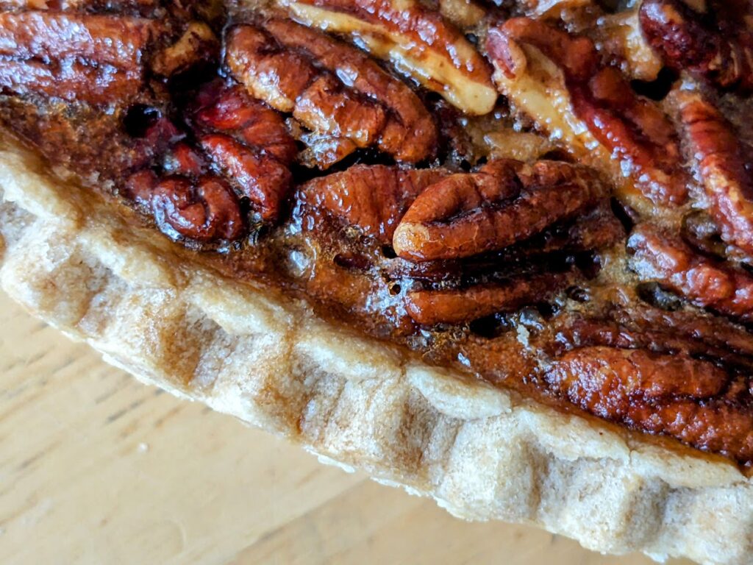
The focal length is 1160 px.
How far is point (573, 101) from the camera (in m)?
0.165
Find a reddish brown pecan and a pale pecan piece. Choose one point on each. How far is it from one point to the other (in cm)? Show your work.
Reddish brown pecan: pixel (331, 90), depth ~ 16.1 cm
Pale pecan piece: pixel (494, 208), depth ~ 15.7 cm
Offset across the image ~ 2.8 cm
Depth offset = 16.1 - 15.7 = 0.4 cm
Straight-line distance = sqrt(offset across the image**2 + depth offset**2) = sqrt(2.8**2 + 0.4**2) = 2.8 cm
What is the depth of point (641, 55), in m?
0.168
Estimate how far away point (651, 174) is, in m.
0.164
